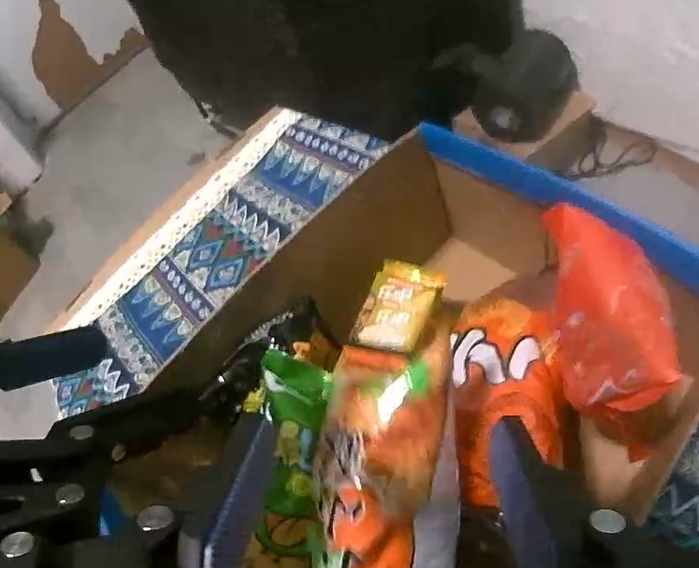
deeper object, the spot at x=693, y=66 vs the spot at x=393, y=208 - The spot at x=693, y=66
deeper object, the spot at x=7, y=451 vs the spot at x=161, y=409 - The spot at x=161, y=409
deeper object, the spot at x=72, y=217 vs the spot at x=283, y=265 - The spot at x=72, y=217
camera-to-spot at x=222, y=499 distance - 8.3 centimeters
range the spot at x=222, y=499 to the spot at x=161, y=409 - 6.7 centimeters
